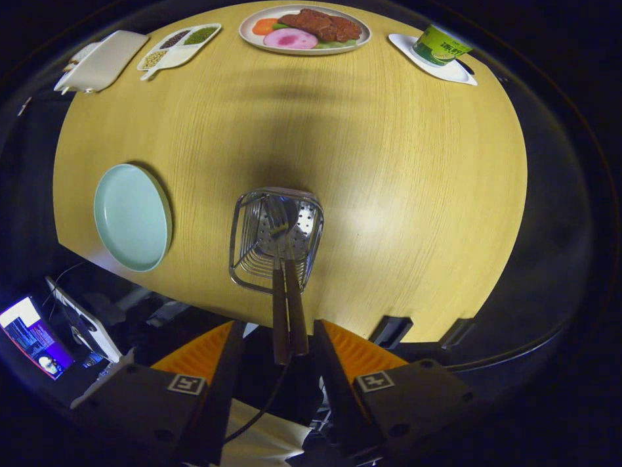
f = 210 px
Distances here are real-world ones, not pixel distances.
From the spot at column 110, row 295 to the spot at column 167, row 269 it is 107 cm.
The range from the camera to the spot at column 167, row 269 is 32 cm.
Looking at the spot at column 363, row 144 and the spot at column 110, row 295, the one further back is the spot at column 110, row 295.
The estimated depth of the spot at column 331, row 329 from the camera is 12 cm.
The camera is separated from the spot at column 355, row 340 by 11 cm.
